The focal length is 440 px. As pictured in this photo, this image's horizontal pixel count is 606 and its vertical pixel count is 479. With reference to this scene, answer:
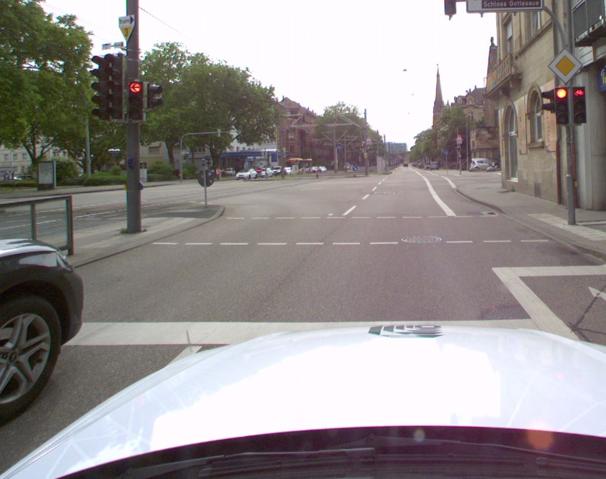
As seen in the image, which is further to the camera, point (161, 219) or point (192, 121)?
point (192, 121)

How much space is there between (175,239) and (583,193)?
10.2 meters

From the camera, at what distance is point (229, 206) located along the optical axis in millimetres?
16925

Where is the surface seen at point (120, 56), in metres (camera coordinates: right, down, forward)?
(-3.64, -3.71, 9.51)

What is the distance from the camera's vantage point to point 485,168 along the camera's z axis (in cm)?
5672

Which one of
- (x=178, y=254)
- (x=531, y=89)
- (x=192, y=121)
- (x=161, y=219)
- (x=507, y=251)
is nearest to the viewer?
(x=507, y=251)

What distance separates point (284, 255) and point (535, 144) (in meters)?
11.1

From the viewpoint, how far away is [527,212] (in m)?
11.3

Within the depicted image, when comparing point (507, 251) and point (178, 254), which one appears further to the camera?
point (178, 254)

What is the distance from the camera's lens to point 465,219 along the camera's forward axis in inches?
422

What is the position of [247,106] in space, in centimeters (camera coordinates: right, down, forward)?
(-874, -2105, 7219)

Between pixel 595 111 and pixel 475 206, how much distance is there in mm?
4887

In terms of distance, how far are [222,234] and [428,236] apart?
432cm

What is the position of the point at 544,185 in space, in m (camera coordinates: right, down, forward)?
(8.14, -1.68, 13.75)

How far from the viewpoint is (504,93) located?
17.6 meters

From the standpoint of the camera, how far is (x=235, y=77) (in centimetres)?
7070

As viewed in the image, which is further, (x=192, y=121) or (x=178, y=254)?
(x=192, y=121)

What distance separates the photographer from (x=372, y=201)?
17.4m

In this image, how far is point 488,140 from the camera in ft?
215

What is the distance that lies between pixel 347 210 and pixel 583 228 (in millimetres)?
7410

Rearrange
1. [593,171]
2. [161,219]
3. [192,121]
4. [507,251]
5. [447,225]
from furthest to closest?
[192,121] → [161,219] → [593,171] → [447,225] → [507,251]

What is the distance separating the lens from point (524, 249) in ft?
22.7

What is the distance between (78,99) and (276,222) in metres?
38.0
